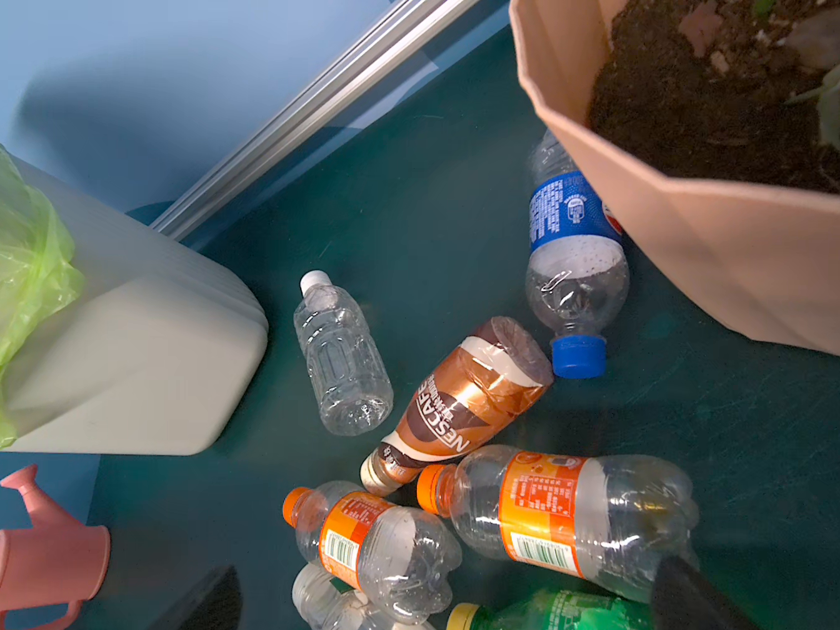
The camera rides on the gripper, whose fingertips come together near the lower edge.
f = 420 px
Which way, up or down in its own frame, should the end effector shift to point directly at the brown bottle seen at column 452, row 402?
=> To aim directly at the brown bottle seen at column 452, row 402, the end effector must shift, in its own frame, down.
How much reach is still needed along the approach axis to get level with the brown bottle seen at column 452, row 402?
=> Measured along the approach axis, the fingertips are short of the brown bottle seen at column 452, row 402 by 0.160 meters.
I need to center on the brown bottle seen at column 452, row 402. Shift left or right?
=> To center on the brown bottle seen at column 452, row 402, the arm must translate right.
